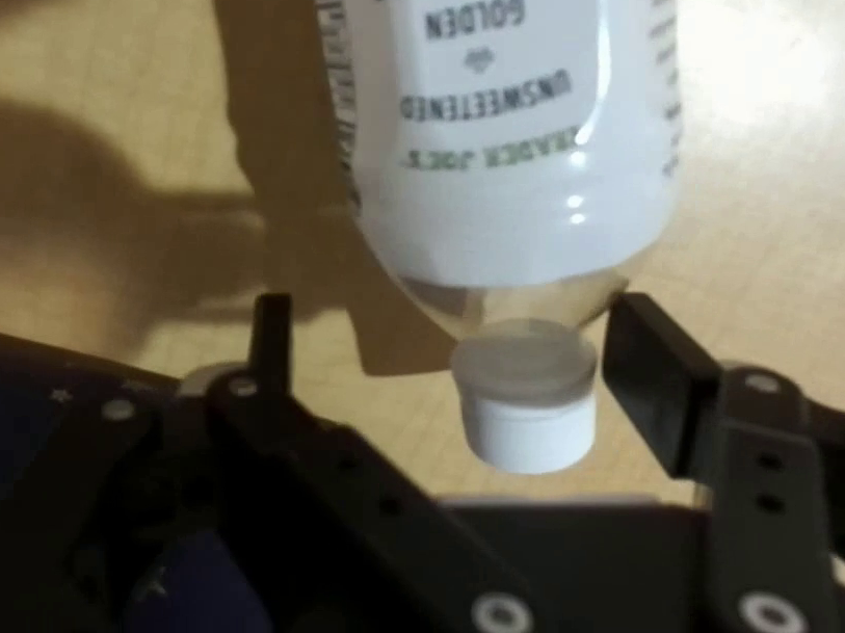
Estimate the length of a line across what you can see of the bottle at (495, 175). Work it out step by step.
Physical size ≈ 6.0 cm
Opposite edges: (347, 180), (673, 171)
Size in pixels = √((673 − 347)² + (180 − 171)²) = 326 px
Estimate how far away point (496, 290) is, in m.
0.144
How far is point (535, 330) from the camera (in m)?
0.155
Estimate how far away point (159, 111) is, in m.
0.191
